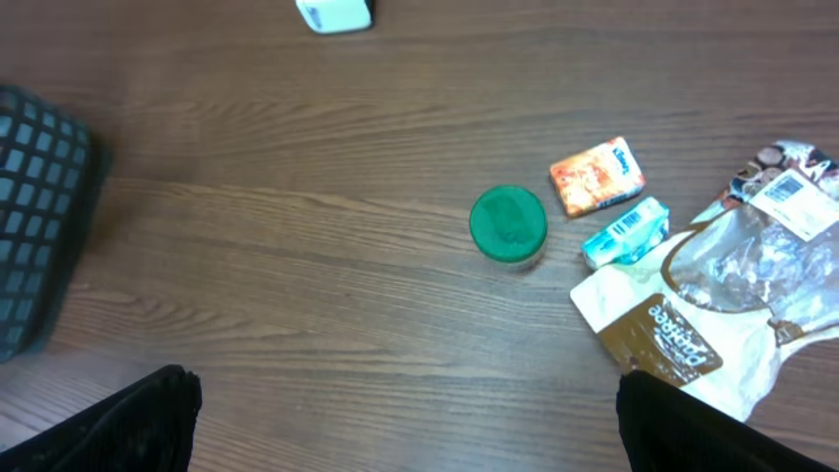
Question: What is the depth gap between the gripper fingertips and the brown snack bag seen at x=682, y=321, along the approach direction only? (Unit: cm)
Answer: 20.5 cm.

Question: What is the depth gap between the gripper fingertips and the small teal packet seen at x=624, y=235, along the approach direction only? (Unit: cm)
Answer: 26.2 cm.

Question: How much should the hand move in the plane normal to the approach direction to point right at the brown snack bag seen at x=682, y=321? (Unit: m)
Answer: Right: 0.210 m; down: 0.131 m.

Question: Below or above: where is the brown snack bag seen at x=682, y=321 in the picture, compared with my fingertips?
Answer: Above.

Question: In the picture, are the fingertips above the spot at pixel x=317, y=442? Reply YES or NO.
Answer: YES.

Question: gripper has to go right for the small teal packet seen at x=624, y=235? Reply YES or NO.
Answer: YES.

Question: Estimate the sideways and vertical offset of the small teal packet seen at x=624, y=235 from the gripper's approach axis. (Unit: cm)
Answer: Right: 17.9 cm; down: 8.1 cm.

